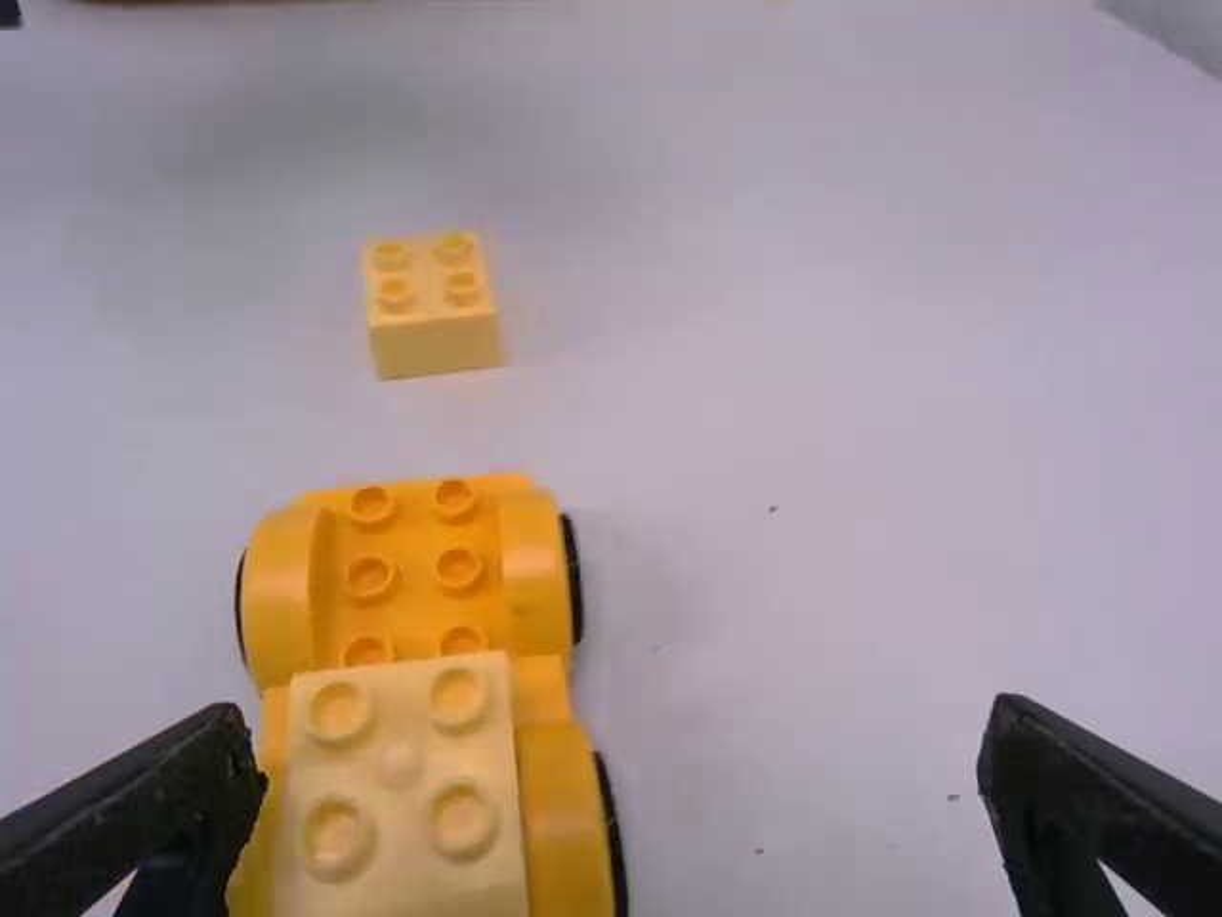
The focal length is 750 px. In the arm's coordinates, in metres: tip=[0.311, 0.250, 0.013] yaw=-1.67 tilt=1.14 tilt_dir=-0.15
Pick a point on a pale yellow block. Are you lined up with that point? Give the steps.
Pale yellow block: at (398, 784)
Where the gripper would land, going straight down: (607, 788)
Error right in the picture ≈ -0.030 m
Error up in the picture ≈ -0.001 m
Picture right, in the arm's axes = (cos(yaw), sin(yaw)) = (cos(-1.67), sin(-1.67)) = (-0.099, -0.995)
Picture up, in the arm's axes = (-sin(yaw), cos(yaw)) = (0.995, -0.099)
Move = error right * picture right + error up * picture up = -0.030 * (-0.099, -0.995) + (-0.001) * (0.995, -0.099) = (0.002, 0.030) m
Goal = tip + move = (0.311, 0.250) + (0.002, 0.030) = (0.313, 0.280) m
Distance to move = sqrt(0.002^2 + 0.030^2) = 0.030 m
Lined up (within 0.02 m)? 0.030 >= 0.02, so no
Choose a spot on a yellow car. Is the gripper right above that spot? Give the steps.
Yellow car: at (417, 556)
Where the gripper would land, going straight down: (607, 788)
Error right in the picture ≈ -0.036 m
Error up in the picture ≈ 0.045 m
Picture right, in the arm's axes = (cos(yaw), sin(yaw)) = (cos(-1.67), sin(-1.67)) = (-0.099, -0.995)
Picture up, in the arm's axes = (-sin(yaw), cos(yaw)) = (0.995, -0.099)
Move = error right * picture right + error up * picture up = -0.036 * (-0.099, -0.995) + 0.045 * (0.995, -0.099) = (0.048, 0.031) m
Goal = tip + move = (0.311, 0.250) + (0.048, 0.031) = (0.359, 0.281) m
Distance to move = sqrt(0.048^2 + 0.031^2) = 0.057 m
Lined up (within 0.02 m)? 0.057 >= 0.02, so no
